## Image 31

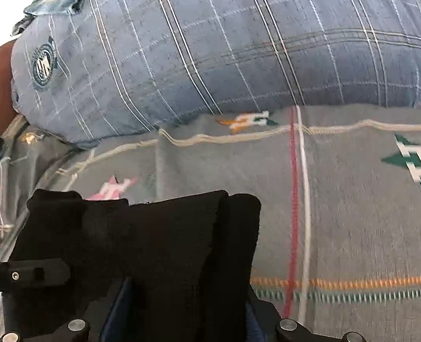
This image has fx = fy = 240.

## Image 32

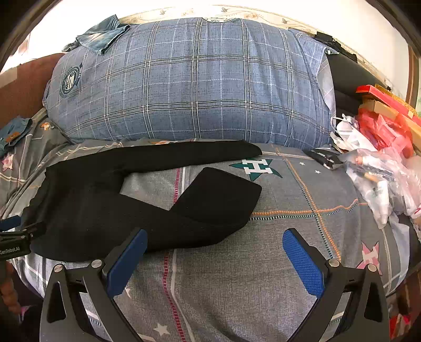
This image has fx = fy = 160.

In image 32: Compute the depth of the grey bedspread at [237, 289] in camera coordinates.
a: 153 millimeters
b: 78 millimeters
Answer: a
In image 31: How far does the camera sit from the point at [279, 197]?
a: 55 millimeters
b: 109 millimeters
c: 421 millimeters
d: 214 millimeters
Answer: d
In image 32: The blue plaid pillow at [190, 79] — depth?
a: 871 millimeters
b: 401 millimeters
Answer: b
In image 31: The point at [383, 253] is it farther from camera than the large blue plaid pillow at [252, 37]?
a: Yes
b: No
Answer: b
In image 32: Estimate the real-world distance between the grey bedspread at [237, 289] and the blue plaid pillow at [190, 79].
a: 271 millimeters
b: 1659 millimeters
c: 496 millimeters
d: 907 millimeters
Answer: c
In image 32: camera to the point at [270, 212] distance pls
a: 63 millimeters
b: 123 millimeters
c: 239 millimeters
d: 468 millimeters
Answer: c
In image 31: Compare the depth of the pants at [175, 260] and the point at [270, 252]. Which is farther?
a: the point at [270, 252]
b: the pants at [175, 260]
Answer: a
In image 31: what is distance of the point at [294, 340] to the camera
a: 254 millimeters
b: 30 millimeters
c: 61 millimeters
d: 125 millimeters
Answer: c
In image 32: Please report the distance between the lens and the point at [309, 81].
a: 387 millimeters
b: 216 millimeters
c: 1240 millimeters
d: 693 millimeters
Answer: a
